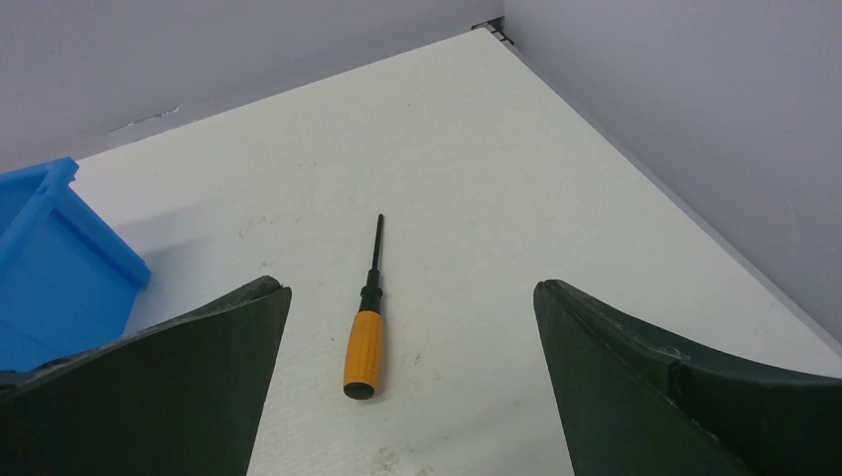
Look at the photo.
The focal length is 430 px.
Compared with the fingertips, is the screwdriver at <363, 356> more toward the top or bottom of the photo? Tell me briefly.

The screwdriver at <363, 356> is nearer the bottom of the photo than the fingertips.

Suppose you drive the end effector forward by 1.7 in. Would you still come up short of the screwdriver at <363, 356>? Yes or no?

No

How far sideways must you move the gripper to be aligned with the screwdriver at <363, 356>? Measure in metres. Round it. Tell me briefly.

Taken left-right from the claw, the screwdriver at <363, 356> is located 0.03 m to the left.

